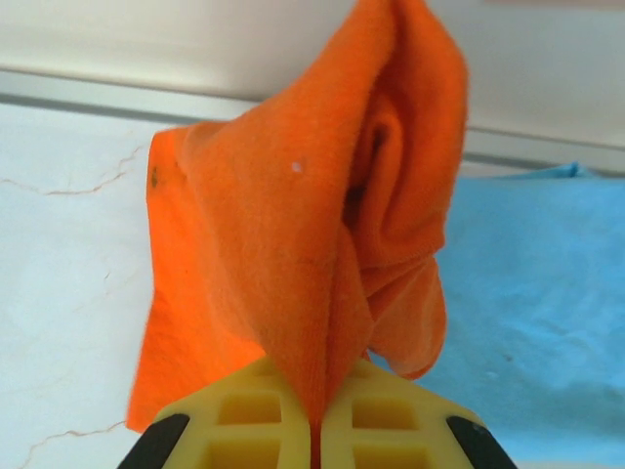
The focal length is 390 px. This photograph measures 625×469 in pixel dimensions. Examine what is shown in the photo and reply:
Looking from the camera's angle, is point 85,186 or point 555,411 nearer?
point 555,411

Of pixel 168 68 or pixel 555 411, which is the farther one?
pixel 168 68

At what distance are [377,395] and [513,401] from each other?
0.753ft

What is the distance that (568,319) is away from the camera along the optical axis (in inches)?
10.36

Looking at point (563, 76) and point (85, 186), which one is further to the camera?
point (85, 186)

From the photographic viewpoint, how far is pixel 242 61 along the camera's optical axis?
275mm

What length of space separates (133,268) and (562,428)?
0.31 m

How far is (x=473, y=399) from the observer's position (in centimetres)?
24.9

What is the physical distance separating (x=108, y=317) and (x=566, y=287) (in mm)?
324

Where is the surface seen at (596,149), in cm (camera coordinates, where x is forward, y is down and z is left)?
(31.8, -7.2, -23.9)

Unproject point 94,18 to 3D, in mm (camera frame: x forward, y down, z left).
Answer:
(250, -142, 142)

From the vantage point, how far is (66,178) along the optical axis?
291mm

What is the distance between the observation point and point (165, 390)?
24.0 cm

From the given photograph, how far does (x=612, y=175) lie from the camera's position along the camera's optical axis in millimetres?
315

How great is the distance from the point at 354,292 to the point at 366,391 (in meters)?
0.02

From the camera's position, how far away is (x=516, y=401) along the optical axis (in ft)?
0.82

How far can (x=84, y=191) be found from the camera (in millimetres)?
289
